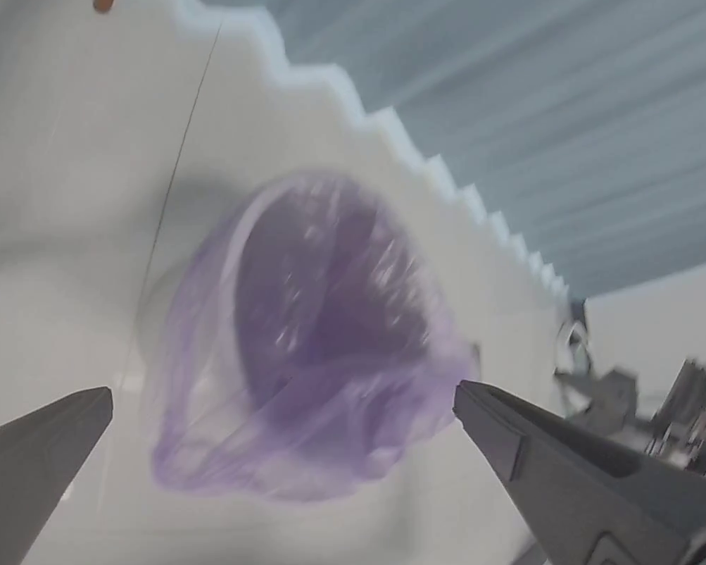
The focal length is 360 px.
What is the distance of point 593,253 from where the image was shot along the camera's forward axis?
1461 mm

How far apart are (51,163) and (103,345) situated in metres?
0.216

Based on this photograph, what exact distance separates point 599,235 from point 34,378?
1.643 m

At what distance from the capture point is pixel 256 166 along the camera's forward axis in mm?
534

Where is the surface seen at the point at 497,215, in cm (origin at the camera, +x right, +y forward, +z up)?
(53.0, 130.1, 22.7)

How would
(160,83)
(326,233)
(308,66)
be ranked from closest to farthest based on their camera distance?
(326,233) → (160,83) → (308,66)

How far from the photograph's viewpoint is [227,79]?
50.8cm

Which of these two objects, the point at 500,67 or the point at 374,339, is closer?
the point at 374,339

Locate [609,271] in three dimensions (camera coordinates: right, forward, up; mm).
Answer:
(1258, 1659, 7)

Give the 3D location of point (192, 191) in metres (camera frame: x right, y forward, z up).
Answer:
(-0.212, 0.443, 0.118)

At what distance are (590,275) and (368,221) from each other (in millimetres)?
1818

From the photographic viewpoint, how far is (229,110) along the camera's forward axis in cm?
50.5

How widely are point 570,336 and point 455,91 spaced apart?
155.7 cm

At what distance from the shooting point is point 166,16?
427 millimetres

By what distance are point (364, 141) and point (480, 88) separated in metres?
0.287

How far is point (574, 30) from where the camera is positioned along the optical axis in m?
0.568

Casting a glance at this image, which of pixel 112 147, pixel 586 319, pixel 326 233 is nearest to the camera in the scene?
pixel 326 233

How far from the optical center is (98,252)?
0.341 metres

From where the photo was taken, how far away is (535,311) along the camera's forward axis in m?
1.506

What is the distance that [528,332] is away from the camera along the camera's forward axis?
54.94 inches

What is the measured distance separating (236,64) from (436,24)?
1.263 feet

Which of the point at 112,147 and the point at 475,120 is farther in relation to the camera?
the point at 475,120

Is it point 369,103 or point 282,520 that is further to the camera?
point 369,103
